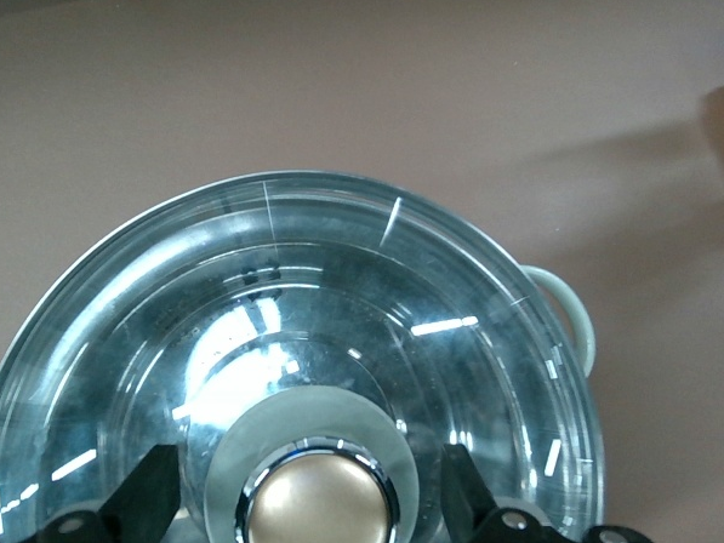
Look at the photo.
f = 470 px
Q: Does the lid fall short of being as far from the camera as the copper-topped knob?
A: No.
Q: Using a camera frame where z increases straight out from the lens, is the z value of the copper-topped knob smaller than that of the lid?
A: Yes.
